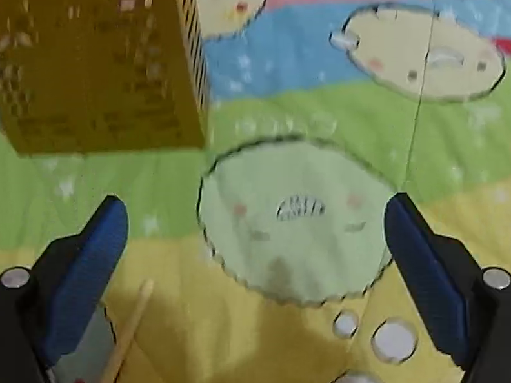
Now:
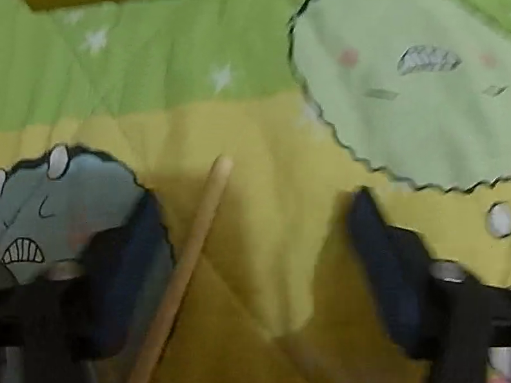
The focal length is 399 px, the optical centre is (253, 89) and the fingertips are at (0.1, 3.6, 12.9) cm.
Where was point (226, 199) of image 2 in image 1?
[149, 307]
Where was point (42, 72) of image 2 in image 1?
[28, 209]
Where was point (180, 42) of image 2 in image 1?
[125, 192]
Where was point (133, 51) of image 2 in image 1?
[93, 199]
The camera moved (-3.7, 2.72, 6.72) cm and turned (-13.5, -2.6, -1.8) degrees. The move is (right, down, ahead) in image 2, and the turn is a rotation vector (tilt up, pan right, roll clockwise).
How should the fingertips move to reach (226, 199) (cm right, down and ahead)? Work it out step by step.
Same point in image 1: (149, 307)
Lens distortion: too large to triangulate
Estimated depth ≈ 12.7 cm
Right of the camera = (x - centre x) · depth / focal length = (226 - 253) · 12.7 / 399 = -0.9 cm
Down from the camera = (y - centre y) · depth / focal length = (199 - 89) · 12.7 / 399 = 3.5 cm
From the fingertips = (right, down, depth) - fingertips = (-0.9, 3.5, 12.7) - (0.1, 3.6, 12.9) = (-1.0, -0.1, -0.2) cm
Would the fingertips close on that exact spot? yes
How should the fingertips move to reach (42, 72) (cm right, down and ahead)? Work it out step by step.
Same point in image 1: (28, 209)
Lens distortion: too large to triangulate
Estimated depth ≈ 17.3 cm
Right of the camera ≈ -10.2 cm
Down from the camera ≈ -0.8 cm
From the fingertips = (right, down, depth) - fingertips = (-10.2, -0.8, 17.3) - (0.1, 3.6, 12.9) = (-10.3, -4.4, 4.4) cm
Would the fingertips close on that exact spot? no
